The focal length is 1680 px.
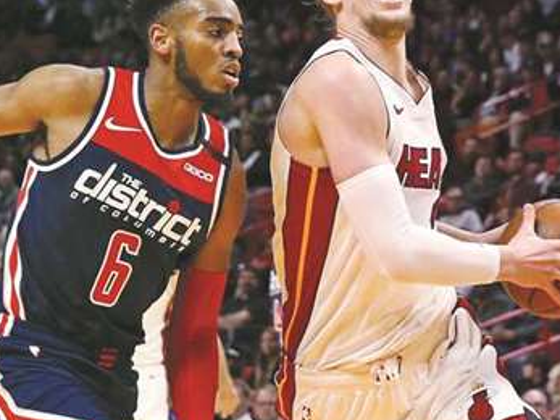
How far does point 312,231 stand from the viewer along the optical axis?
172 inches

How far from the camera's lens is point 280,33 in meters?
17.9

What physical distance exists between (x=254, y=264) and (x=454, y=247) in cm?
894

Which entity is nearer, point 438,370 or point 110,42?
point 438,370

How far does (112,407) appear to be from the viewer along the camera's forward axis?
15.1ft

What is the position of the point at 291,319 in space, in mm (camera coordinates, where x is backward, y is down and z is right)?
(-4473, 290, 30)

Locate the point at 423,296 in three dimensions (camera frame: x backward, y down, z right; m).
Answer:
(-4.37, 0.22, 0.37)

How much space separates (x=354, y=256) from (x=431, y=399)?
41cm

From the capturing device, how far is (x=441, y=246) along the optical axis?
13.1ft

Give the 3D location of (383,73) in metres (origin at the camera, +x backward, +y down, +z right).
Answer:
(-4.37, -0.35, 0.27)

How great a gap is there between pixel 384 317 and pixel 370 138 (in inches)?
19.4

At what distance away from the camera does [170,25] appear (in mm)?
4844

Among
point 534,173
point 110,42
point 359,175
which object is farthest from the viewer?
point 110,42

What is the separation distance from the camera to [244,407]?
10052mm

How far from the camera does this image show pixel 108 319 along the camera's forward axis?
461 cm

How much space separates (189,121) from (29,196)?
0.51m

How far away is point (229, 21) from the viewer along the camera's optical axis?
4786 mm

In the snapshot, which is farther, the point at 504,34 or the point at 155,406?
the point at 504,34

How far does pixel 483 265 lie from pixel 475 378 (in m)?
0.46

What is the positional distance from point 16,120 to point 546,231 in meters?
1.47

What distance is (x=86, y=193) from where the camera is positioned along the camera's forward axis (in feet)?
15.0

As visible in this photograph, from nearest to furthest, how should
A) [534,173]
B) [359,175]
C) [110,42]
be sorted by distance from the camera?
[359,175] < [534,173] < [110,42]

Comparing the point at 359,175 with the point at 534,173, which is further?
the point at 534,173
